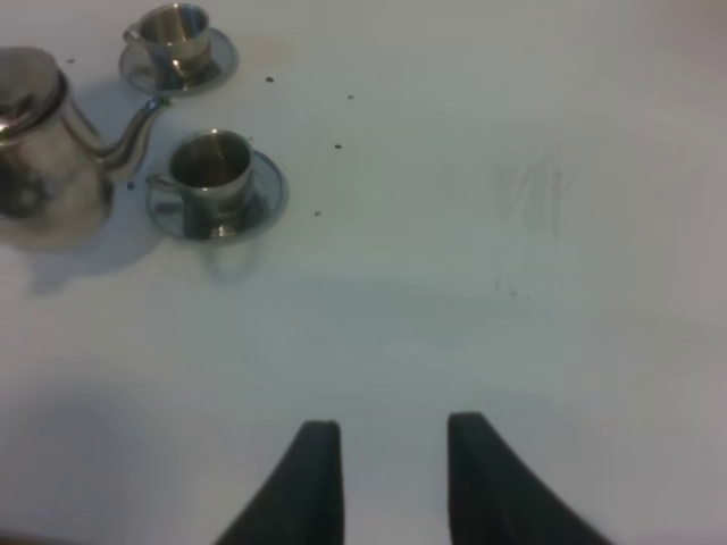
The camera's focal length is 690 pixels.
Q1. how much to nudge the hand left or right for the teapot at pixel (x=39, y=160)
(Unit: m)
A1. 0.167 to the left

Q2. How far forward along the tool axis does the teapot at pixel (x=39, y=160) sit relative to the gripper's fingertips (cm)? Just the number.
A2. 27.0

